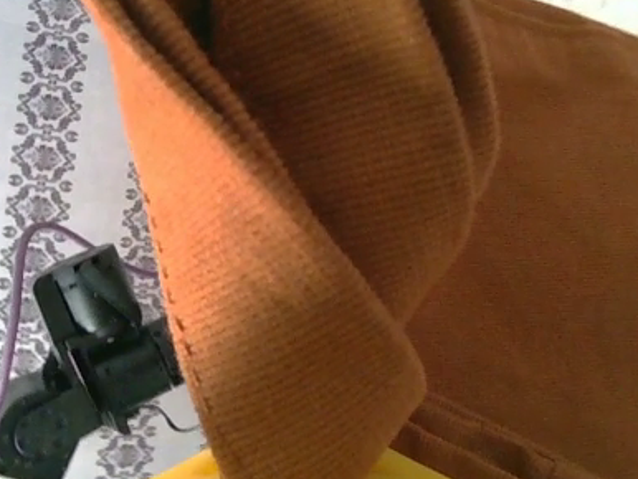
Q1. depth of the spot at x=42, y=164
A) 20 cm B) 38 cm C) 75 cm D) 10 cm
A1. C

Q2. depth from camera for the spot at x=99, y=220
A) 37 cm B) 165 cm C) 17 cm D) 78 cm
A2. D

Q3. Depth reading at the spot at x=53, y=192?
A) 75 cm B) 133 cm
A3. A

